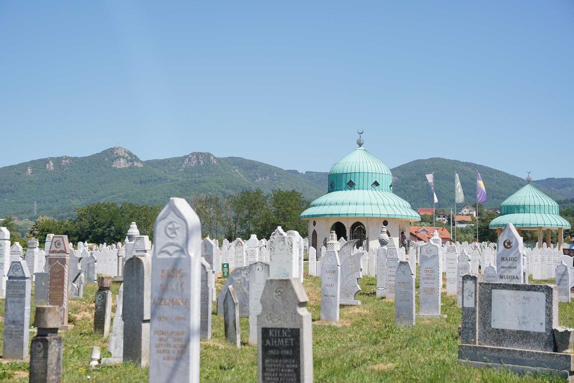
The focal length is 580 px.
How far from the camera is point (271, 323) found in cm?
695

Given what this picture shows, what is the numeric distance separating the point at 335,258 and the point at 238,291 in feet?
8.87

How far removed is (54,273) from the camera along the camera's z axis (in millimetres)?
13414

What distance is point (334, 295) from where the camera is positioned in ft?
48.9

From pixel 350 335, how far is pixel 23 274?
6.59m

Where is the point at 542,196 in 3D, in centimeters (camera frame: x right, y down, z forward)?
(2031, 37, 4581)

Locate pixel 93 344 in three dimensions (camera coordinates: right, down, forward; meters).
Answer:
(-3.75, 2.96, 11.17)

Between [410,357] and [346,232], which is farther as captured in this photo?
[346,232]

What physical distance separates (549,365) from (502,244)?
319 centimetres

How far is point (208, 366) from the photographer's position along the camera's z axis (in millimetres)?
9023

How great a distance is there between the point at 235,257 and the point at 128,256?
279 inches

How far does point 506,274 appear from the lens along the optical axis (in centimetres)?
1100

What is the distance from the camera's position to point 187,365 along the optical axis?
6836mm

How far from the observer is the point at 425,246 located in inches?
646

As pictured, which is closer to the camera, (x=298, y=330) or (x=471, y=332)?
(x=298, y=330)

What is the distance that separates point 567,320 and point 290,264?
7.02 meters

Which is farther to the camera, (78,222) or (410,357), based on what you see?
(78,222)

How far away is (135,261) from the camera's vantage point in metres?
9.02

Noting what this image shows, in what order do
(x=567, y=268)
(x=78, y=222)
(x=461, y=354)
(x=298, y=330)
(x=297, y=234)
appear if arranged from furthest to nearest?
(x=78, y=222) → (x=567, y=268) → (x=297, y=234) → (x=461, y=354) → (x=298, y=330)

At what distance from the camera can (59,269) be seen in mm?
13422

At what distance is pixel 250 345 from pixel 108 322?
129 inches

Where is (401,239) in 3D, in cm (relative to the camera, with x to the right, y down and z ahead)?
(851, 357, 4288)

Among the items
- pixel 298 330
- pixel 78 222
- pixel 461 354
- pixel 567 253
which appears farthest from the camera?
pixel 78 222
